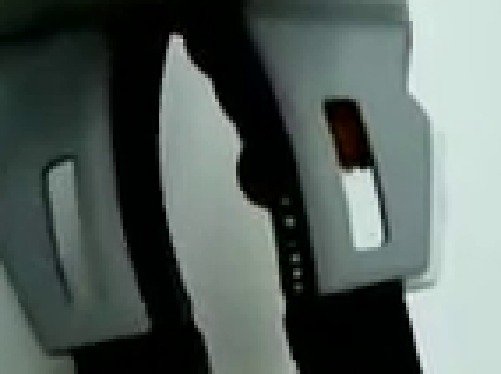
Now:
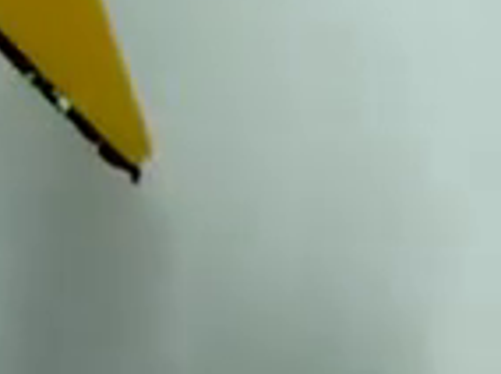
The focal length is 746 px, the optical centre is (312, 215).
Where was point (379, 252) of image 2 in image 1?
out of view
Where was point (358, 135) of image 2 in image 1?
out of view
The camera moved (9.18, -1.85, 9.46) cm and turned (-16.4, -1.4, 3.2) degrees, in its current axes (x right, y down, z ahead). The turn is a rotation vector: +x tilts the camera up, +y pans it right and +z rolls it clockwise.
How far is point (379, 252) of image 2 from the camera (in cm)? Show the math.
In image 1: out of view, so can't triangulate
Depth ≈ 15.3 cm
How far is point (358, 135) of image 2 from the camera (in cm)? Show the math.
In image 1: out of view, so can't triangulate
Depth ≈ 15.8 cm
